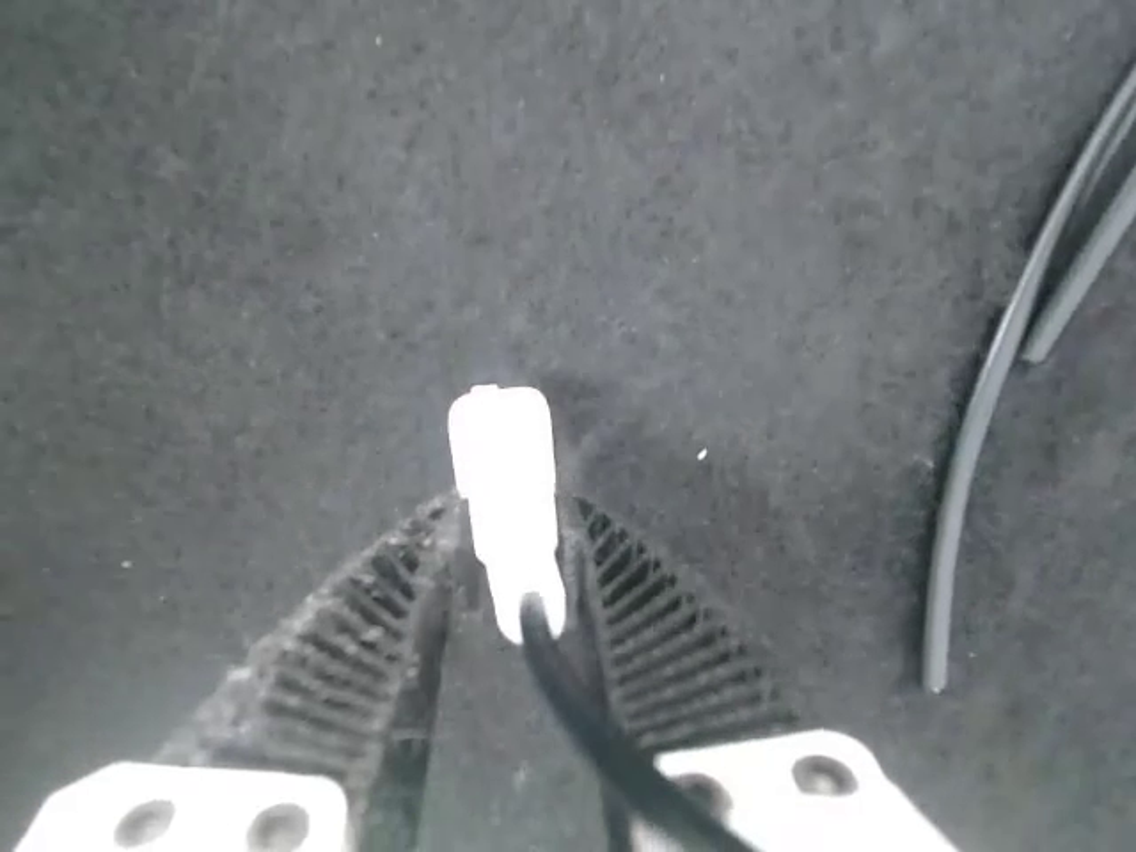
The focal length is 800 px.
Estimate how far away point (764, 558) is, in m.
0.14
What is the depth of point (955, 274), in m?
0.12
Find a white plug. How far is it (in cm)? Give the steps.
Position in the image: (499, 425)
Opposite edges: (470, 517), (555, 510)
Size in pixels = √((555 − 470)² + (517 − 510)²) = 85 px
True size ≈ 1.3 cm
Depth = focal length × true size ÷ size in pixels = 800 × 1.3 ÷ 85 = 12.2 cm
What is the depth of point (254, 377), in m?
0.13
